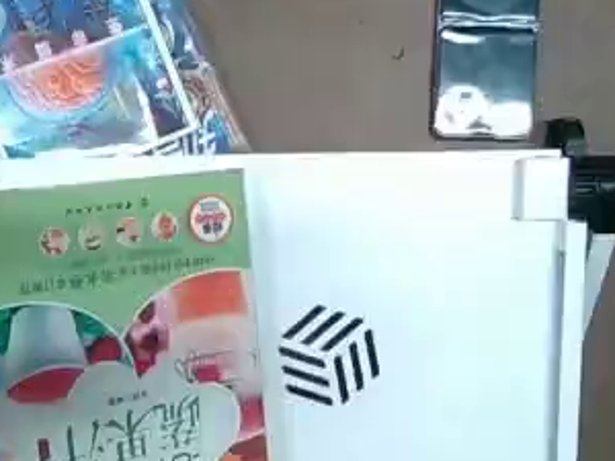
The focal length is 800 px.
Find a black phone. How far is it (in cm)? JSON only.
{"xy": [488, 50], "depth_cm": 58.5}
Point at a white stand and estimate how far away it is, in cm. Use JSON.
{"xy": [435, 345], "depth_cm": 50.5}
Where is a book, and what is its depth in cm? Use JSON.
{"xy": [115, 365], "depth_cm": 44.8}
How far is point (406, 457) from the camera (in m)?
0.515
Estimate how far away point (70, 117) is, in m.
0.570
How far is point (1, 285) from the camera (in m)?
0.410
